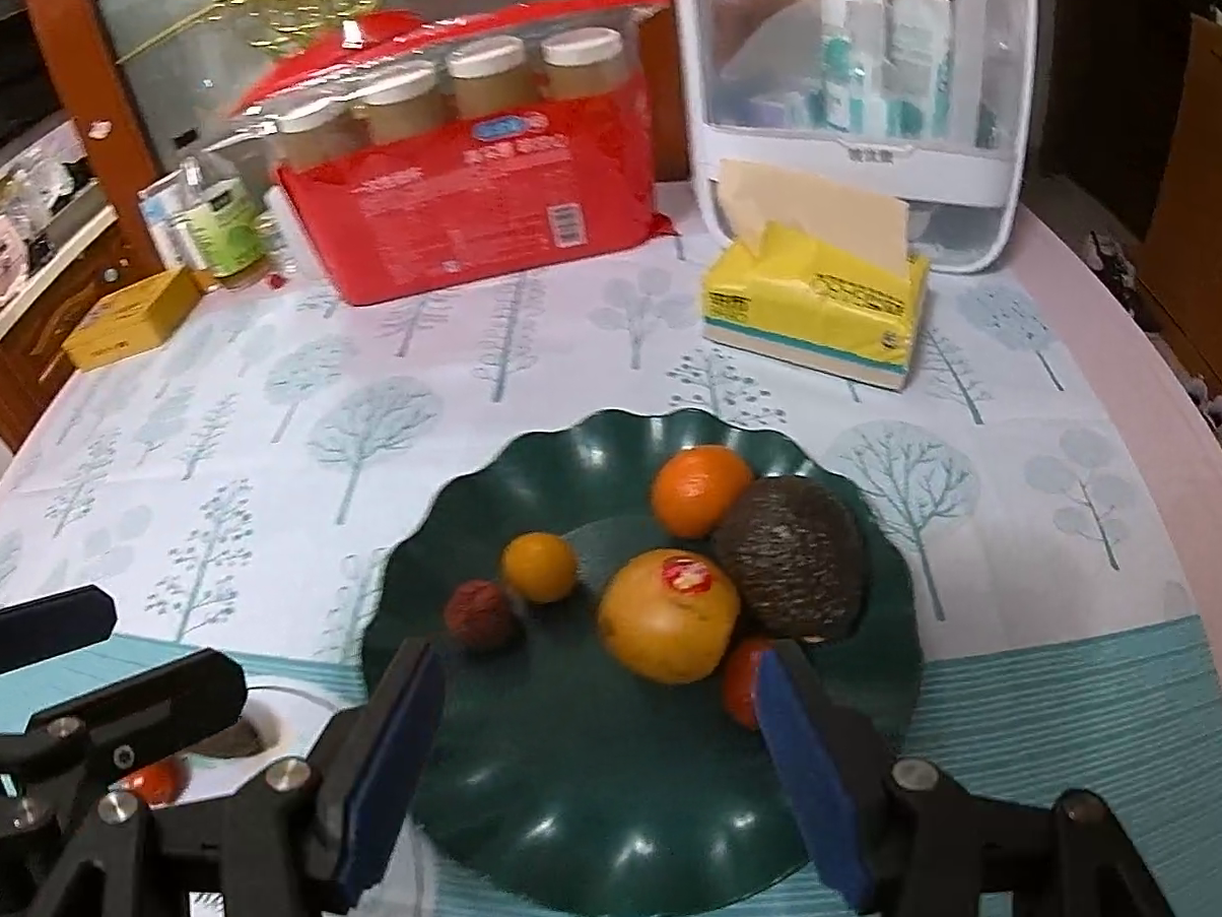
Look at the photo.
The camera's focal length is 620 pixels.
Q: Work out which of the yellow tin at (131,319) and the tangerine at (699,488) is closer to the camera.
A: The tangerine
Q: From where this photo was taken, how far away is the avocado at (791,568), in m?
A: 0.22 metres
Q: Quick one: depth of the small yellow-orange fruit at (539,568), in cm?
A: 26 centimetres
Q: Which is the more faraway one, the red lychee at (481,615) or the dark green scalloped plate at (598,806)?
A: The red lychee
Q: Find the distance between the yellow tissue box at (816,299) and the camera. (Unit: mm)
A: 331 millimetres
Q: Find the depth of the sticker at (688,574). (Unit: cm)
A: 22 centimetres
